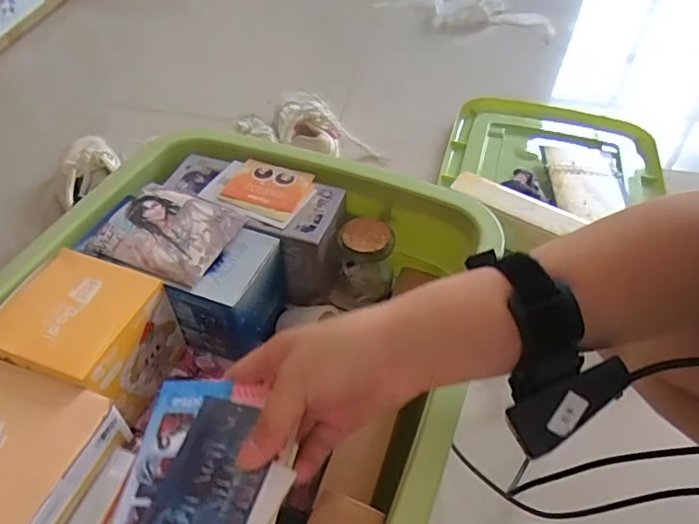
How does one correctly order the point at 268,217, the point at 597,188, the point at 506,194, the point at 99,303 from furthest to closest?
the point at 597,188, the point at 506,194, the point at 268,217, the point at 99,303

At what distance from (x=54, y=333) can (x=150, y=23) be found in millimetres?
1430

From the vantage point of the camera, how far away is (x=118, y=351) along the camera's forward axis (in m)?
0.37

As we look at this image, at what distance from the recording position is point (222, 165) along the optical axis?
50.5 cm

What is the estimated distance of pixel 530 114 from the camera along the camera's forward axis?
1009 millimetres

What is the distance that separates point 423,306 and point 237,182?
25.2 centimetres

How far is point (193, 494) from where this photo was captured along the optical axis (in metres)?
0.30

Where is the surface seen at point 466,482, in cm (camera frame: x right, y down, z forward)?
(12.5, 23.6, 57.6)

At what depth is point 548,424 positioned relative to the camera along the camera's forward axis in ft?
0.95

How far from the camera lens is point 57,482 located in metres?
0.32

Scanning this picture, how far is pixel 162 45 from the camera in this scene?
62.14 inches

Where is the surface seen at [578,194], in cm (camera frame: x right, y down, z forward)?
(35.2, -10.5, 82.5)

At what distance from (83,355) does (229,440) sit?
4.71 inches

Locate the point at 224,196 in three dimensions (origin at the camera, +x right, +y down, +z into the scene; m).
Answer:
(-0.107, -0.056, 0.469)

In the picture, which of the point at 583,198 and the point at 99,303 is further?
the point at 583,198

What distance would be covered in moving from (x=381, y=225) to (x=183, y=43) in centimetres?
137.0

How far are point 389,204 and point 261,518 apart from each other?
0.28 metres

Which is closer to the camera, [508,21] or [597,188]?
[597,188]

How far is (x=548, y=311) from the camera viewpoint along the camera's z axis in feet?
0.95

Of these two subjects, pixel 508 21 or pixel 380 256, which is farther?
pixel 508 21

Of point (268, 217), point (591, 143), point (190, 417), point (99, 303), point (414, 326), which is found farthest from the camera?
point (591, 143)

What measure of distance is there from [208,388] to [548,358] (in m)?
0.21

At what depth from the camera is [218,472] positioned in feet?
1.00
